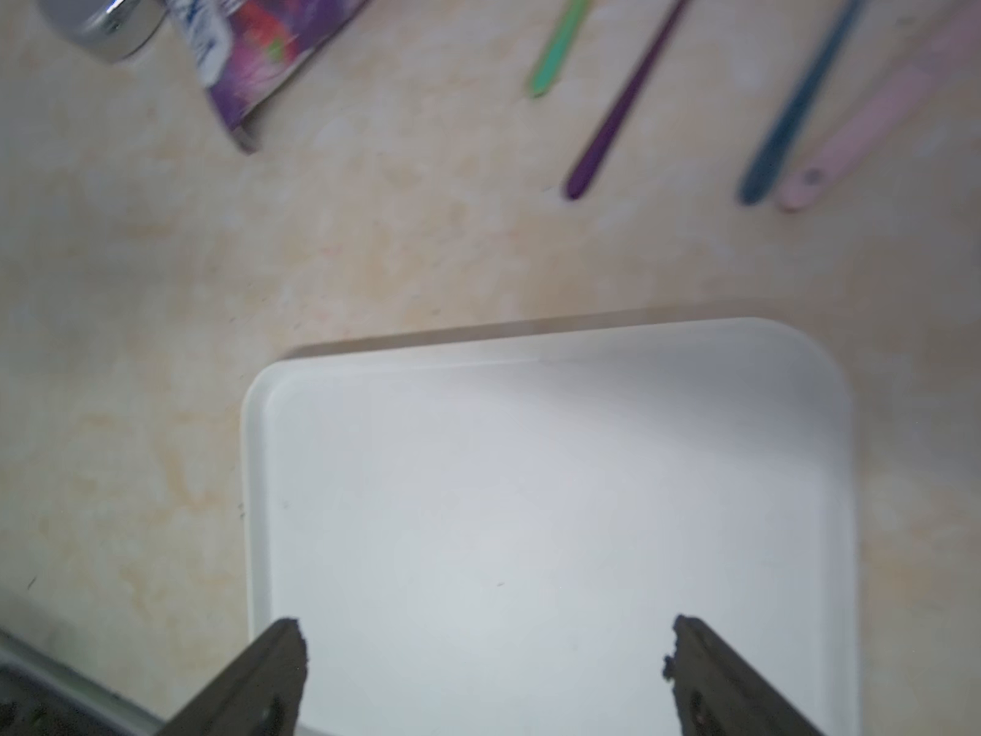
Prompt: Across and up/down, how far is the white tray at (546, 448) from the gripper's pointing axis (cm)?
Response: right: 2.0 centimetres, down: 3.0 centimetres

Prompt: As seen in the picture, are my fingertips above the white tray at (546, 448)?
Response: no

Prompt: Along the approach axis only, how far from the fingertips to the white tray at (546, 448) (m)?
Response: about 0.104 metres

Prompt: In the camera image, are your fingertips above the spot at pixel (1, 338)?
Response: no

